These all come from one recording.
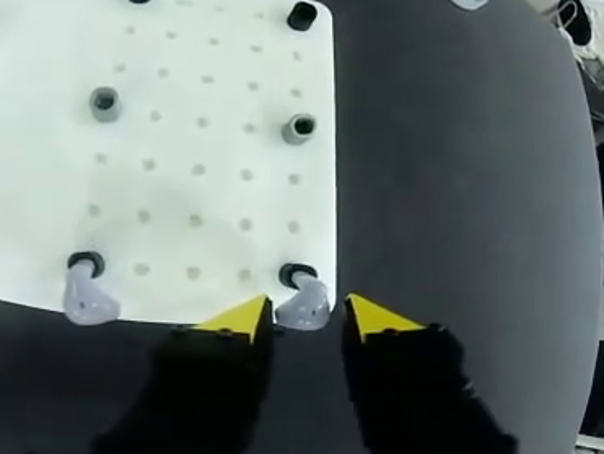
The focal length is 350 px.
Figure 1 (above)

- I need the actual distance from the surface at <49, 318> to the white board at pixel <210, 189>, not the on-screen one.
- 8.7 centimetres.
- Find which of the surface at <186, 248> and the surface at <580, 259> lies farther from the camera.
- The surface at <580, 259>.
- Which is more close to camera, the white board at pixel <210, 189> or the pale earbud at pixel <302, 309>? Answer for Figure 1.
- The pale earbud.
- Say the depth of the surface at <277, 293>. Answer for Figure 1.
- 13.8 centimetres.
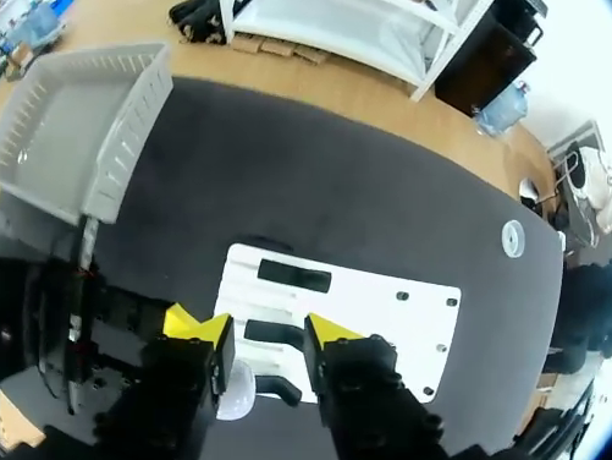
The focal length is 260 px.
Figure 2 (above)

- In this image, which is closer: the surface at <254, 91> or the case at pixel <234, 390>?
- The case at pixel <234, 390>.
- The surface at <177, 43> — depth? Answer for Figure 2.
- 114.5 centimetres.
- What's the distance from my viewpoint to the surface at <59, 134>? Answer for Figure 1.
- 10.8 centimetres.
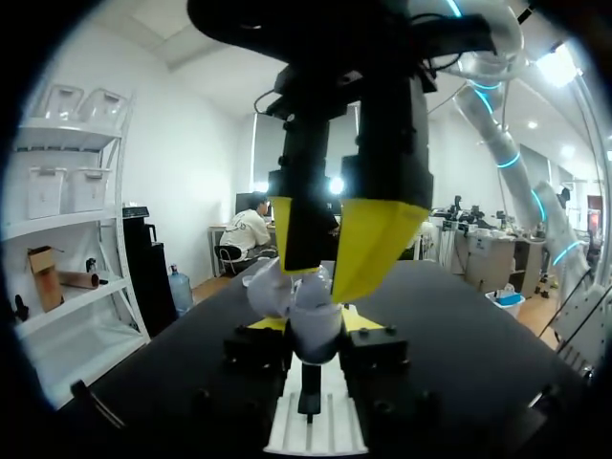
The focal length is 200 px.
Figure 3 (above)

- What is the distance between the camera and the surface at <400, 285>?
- 48.7 centimetres.
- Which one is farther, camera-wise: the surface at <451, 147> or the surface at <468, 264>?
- The surface at <451, 147>.
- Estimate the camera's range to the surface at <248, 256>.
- 179.1 centimetres.
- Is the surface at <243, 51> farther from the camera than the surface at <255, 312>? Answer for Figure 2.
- Yes.
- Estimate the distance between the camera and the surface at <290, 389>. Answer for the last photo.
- 17.3 centimetres.
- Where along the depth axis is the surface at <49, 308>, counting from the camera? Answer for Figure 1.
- 10.4 centimetres.
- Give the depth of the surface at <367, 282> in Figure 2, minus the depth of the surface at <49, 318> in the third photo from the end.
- 17.0 centimetres.
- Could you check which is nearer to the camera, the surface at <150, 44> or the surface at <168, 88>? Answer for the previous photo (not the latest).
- The surface at <150, 44>.
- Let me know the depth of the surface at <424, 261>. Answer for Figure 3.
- 69.2 centimetres.
